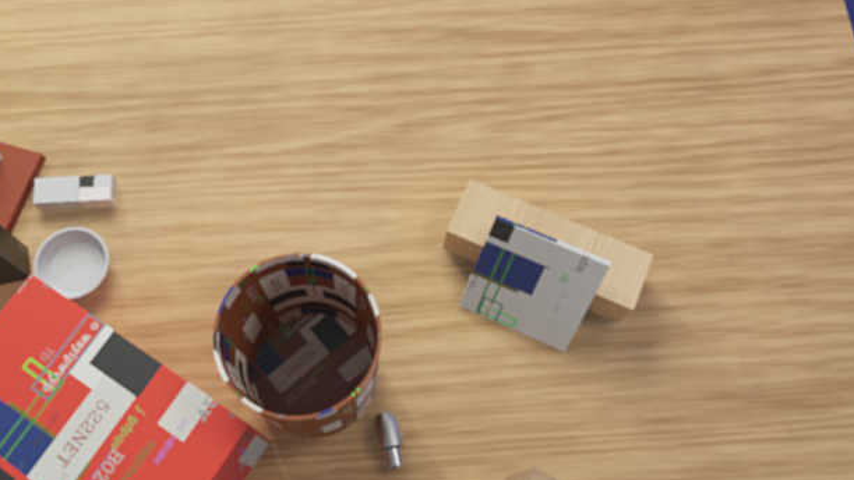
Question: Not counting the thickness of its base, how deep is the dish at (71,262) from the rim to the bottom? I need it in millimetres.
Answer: 12

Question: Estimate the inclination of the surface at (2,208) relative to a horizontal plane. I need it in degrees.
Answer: 0

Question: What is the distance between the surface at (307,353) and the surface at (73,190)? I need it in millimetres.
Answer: 210

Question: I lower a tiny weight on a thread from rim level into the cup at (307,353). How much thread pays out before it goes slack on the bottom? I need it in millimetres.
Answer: 127

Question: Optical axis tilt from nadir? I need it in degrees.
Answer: 19

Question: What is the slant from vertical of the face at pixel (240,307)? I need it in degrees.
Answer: 1

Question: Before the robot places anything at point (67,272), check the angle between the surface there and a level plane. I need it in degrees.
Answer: 0

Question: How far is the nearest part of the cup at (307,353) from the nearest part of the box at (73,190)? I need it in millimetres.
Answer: 152

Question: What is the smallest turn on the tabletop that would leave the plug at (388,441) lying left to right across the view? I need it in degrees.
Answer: 76

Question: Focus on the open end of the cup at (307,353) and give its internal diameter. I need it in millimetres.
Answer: 87

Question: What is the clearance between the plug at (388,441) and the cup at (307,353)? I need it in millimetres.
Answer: 8

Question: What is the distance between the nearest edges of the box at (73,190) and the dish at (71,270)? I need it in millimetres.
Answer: 20

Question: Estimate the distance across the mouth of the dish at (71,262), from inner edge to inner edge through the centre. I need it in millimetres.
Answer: 49

